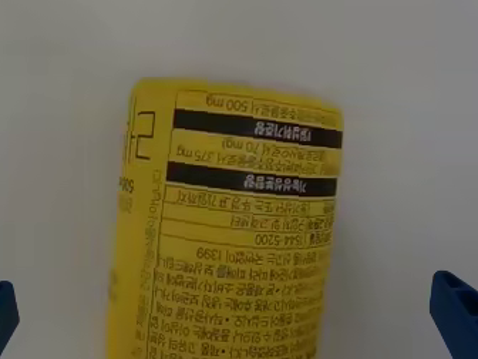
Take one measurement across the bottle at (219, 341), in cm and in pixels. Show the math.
Physical size ≈ 5.7 cm
Edges: (108, 330), (315, 352)
Size in pixels = √((315 - 108)² + (352 - 330)²) = 208 px
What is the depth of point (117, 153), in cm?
19.6
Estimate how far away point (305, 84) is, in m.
0.193
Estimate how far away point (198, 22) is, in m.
0.197
